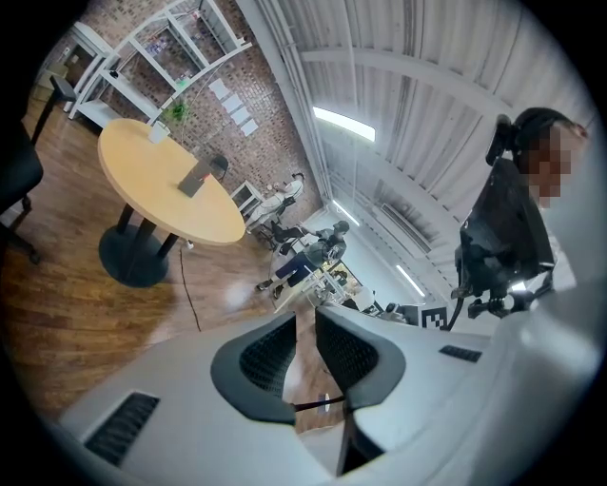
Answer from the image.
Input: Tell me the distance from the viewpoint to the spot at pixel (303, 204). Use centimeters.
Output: Roughly 510.4 centimeters
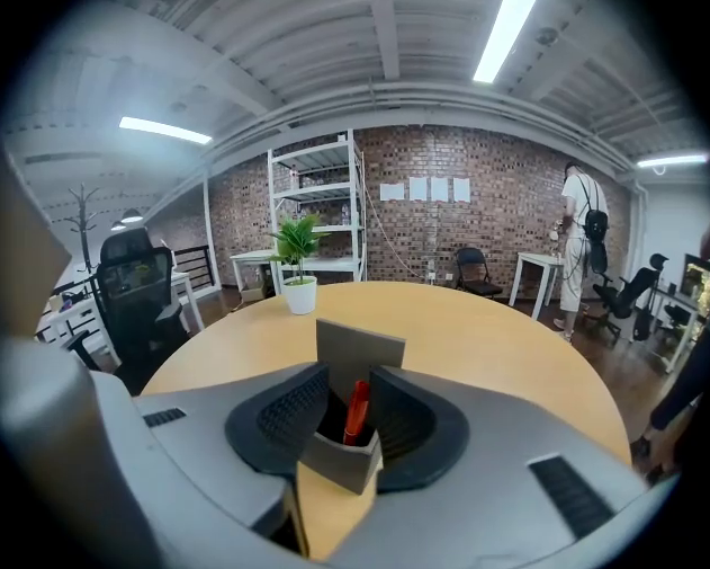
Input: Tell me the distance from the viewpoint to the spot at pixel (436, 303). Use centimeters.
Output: Roughly 53.1 centimeters
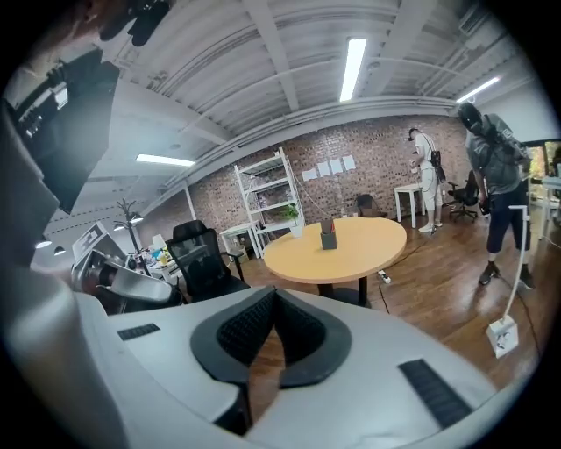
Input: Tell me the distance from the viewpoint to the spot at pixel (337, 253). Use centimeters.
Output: Roughly 64.4 centimeters
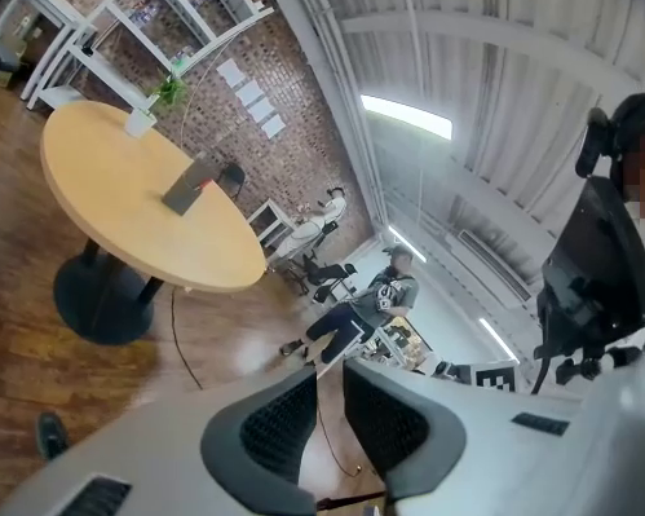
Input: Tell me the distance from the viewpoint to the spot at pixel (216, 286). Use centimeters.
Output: Roughly 45.1 centimeters
